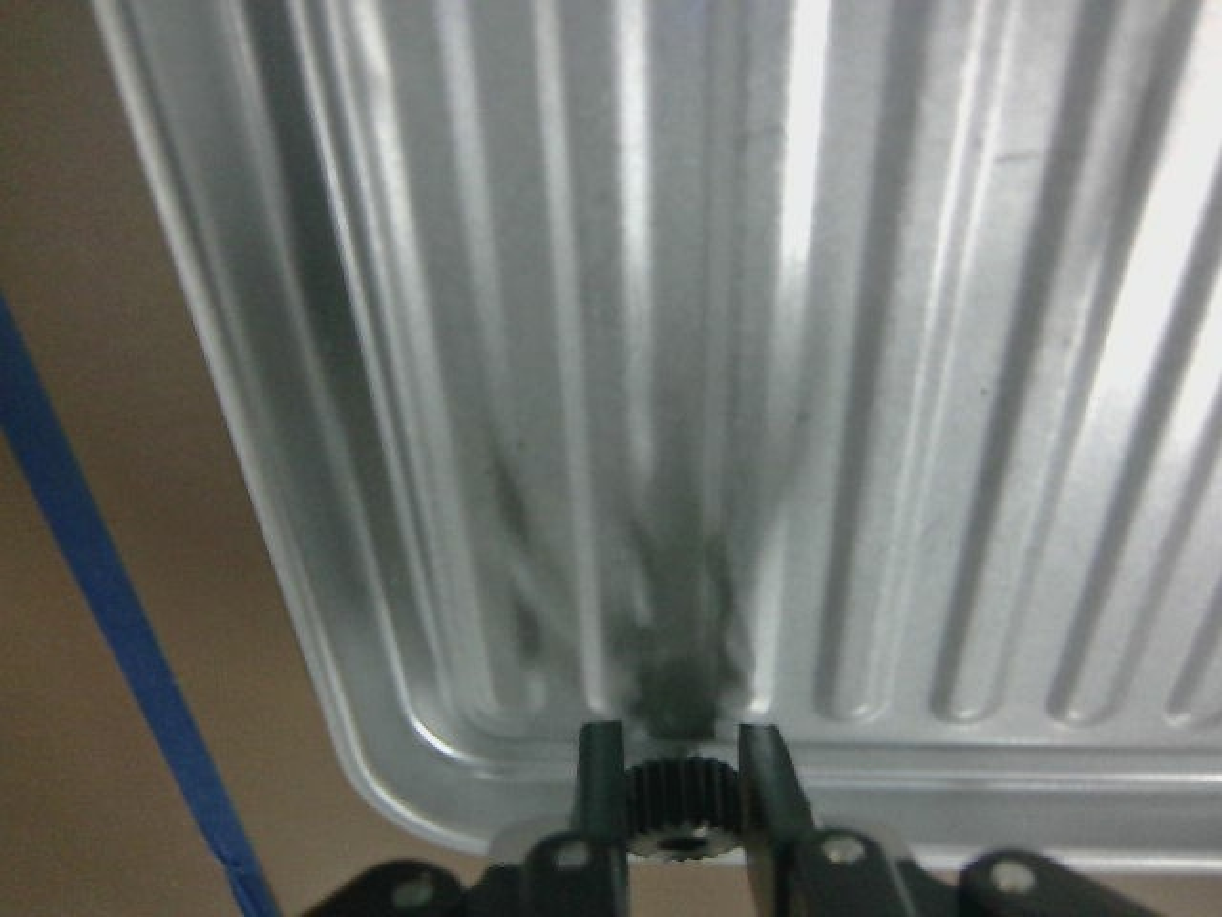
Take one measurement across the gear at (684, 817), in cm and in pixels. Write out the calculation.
True span ≈ 1.6 cm
Endpoints: (684, 759), (684, 858)
Span in pixels = 858 - 759 = 99 px
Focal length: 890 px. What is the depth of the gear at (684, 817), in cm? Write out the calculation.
Distance = focal length · true span / span in pixels = 890 · 1.6 / 99 = 14.4 cm
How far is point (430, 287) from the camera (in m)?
0.120
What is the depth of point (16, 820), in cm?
19.8
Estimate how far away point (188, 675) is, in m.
0.168
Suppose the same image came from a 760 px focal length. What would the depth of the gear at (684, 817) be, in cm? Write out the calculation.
Distance = focal length · true span / span in pixels = 760 · 1.6 / 99 = 12.3 cm
